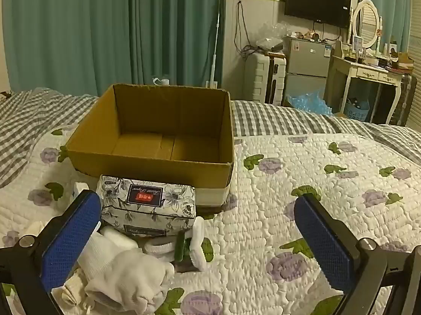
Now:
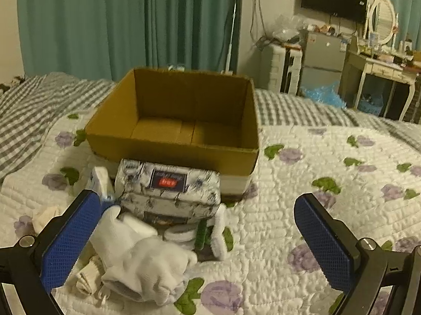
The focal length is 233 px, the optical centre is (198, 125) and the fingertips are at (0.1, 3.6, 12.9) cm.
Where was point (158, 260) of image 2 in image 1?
[136, 272]
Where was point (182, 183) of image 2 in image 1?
[158, 197]
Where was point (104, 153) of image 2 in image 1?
[84, 170]
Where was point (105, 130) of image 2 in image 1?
[86, 147]
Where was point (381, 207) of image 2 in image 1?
[362, 213]
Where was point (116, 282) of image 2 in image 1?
[98, 293]
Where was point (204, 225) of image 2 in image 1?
[182, 237]
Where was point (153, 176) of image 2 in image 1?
[130, 191]
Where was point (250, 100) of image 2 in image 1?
[228, 112]
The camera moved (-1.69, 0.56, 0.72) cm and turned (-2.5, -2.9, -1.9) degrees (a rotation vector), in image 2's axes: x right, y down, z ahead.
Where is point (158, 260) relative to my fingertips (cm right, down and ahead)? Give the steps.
Same point in image 1: (136, 272)
Lens distortion: too large to triangulate
Depth ≈ 18.3 cm
Right of the camera ≈ -3.6 cm
Down from the camera ≈ 12.3 cm
From the fingertips = (right, down, depth) - fingertips = (-3.6, 12.3, 18.3) - (0.1, 3.6, 12.9) = (-3.7, 8.7, 5.4) cm
Between the fingers? no
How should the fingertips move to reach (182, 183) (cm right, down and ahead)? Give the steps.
Same point in image 1: (158, 197)
Lens distortion: too large to triangulate
Depth ≈ 24.5 cm
Right of the camera = (x - centre x) * depth / focal length = (182 - 198) * 24.5 / 233 = -1.7 cm
Down from the camera = (y - centre y) * depth / focal length = (183 - 125) * 24.5 / 233 = 6.1 cm
From the fingertips = (right, down, depth) - fingertips = (-1.7, 6.1, 24.5) - (0.1, 3.6, 12.9) = (-1.8, 2.5, 11.6) cm
Between the fingers? no
